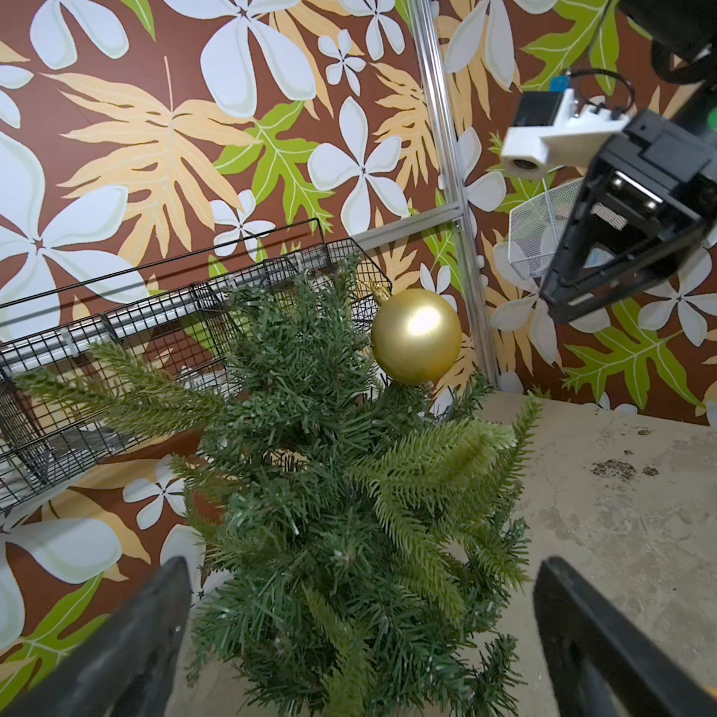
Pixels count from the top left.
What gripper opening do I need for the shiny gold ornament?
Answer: 0.055 m
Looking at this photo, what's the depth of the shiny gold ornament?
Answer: 0.236 m
